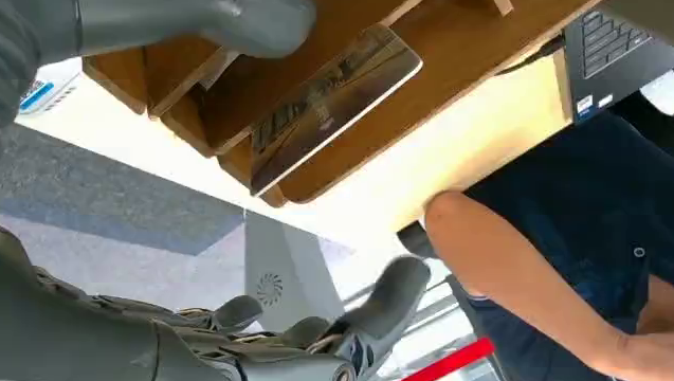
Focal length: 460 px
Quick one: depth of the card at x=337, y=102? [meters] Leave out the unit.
0.12
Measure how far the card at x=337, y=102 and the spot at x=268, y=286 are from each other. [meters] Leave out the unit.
1.29
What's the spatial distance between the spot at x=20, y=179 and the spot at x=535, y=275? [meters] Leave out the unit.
1.45
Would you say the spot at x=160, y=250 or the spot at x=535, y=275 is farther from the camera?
spot at x=160, y=250
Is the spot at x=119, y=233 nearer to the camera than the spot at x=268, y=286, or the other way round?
spot at x=268, y=286
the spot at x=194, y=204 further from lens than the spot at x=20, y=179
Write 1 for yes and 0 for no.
1
